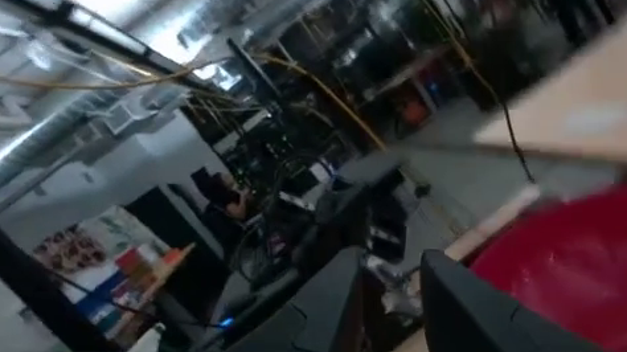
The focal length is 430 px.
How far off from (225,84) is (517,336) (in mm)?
5105

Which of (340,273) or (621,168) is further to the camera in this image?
(621,168)

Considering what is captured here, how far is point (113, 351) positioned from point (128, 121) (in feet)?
15.772

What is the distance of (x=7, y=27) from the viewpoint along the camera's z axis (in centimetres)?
342.7

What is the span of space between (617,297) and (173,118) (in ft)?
16.876

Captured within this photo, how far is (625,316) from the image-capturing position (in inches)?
14.96

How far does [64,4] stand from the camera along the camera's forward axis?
7.274 feet

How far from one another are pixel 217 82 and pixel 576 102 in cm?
441.3

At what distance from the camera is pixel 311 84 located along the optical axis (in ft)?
4.618

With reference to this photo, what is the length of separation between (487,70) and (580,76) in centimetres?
384.1

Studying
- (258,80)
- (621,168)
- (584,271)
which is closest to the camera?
(584,271)

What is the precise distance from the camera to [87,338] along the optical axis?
0.655m

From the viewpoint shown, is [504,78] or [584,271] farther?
[504,78]

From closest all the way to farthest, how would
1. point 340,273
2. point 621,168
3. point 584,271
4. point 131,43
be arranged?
point 340,273, point 584,271, point 621,168, point 131,43

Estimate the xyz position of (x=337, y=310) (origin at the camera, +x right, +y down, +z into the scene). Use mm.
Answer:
(4, 22, 71)

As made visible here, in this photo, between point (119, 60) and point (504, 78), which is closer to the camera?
point (119, 60)

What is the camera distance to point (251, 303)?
3.863 feet

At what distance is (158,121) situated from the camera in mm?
5098

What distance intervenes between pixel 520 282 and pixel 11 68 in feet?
15.043

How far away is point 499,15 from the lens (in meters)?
4.516

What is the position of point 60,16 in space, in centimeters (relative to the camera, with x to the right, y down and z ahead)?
(-122.3, -77.2, 222.1)

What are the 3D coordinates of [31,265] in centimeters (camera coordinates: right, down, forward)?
(-41.7, 13.3, 66.9)

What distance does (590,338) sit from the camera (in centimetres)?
38.9
